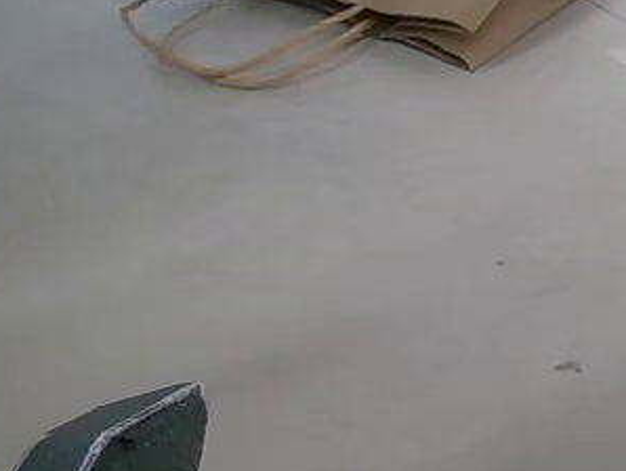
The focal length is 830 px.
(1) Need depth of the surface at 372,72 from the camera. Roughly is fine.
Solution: 0.40 m
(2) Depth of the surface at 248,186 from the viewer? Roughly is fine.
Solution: 0.33 m
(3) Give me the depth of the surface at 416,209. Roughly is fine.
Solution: 0.32 m
